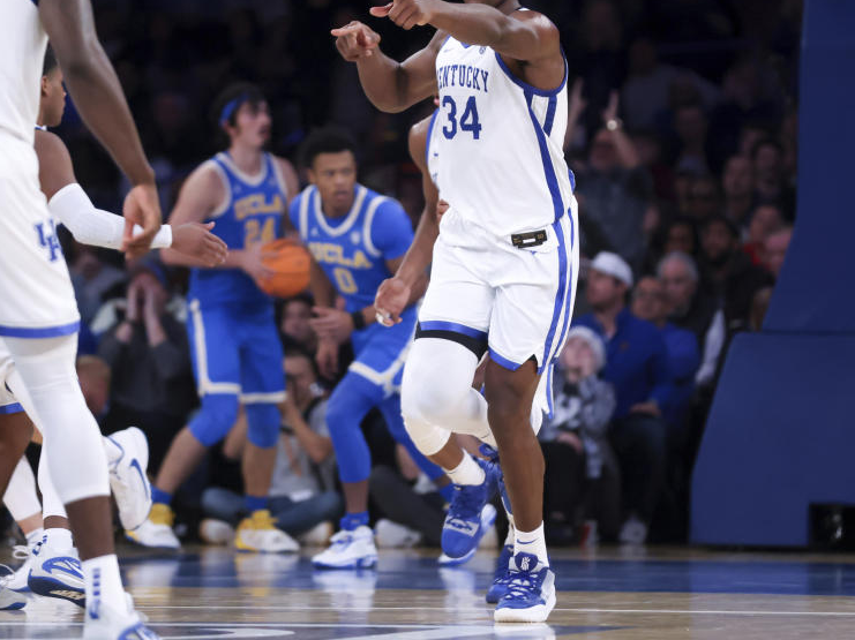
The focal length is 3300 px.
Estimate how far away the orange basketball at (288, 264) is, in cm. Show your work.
Opposite edges: (285, 237), (285, 298)
Real span ≈ 35.1 cm
Span in the image = 298 - 237 = 61 px
Distance from the camera = focal length · real span / span in the image = 3300 · 35.1 / 61 = 1898.9 cm
